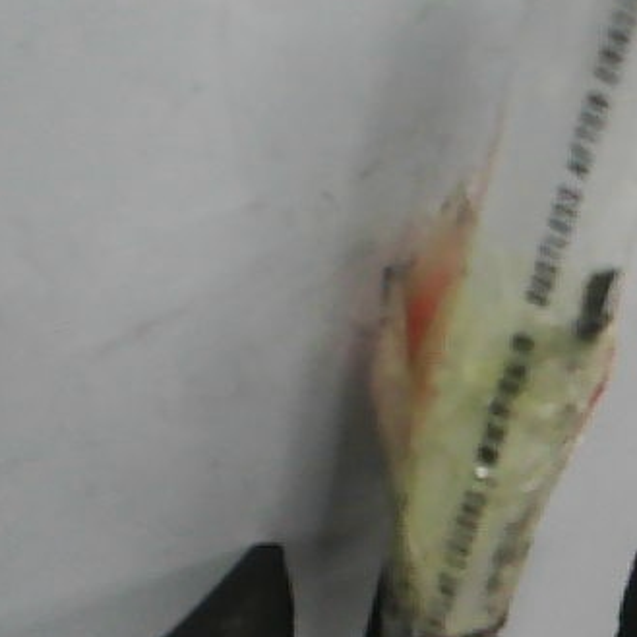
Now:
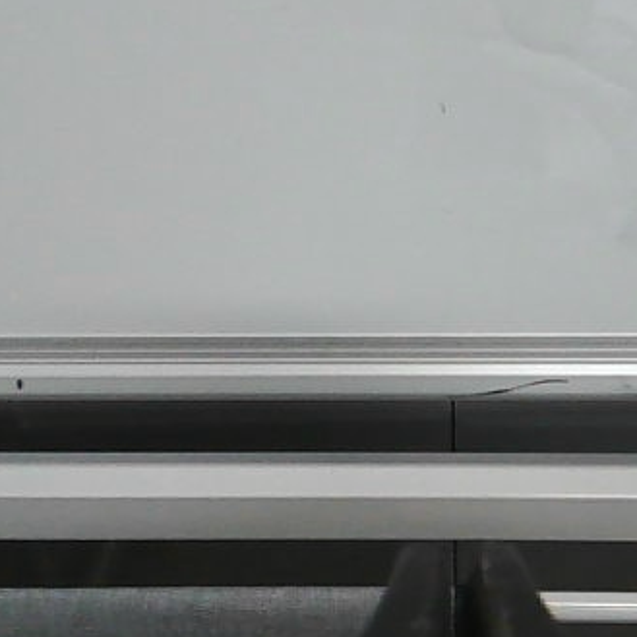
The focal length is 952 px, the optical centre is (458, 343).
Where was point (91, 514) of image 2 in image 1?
out of view
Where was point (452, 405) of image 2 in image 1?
out of view
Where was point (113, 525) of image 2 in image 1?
out of view
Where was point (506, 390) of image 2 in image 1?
out of view
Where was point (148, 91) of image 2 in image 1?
out of view
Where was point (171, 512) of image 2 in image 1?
out of view
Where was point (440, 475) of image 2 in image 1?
out of view
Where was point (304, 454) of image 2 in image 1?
out of view
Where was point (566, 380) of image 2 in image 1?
out of view
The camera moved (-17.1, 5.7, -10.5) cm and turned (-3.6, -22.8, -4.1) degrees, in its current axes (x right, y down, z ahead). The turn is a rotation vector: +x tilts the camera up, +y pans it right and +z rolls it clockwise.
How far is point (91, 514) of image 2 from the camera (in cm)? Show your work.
Match in image 1: out of view, so can't triangulate
Estimated depth ≈ 28.0 cm
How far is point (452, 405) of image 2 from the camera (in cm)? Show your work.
Match in image 1: out of view, so can't triangulate
Estimated depth ≈ 25.8 cm
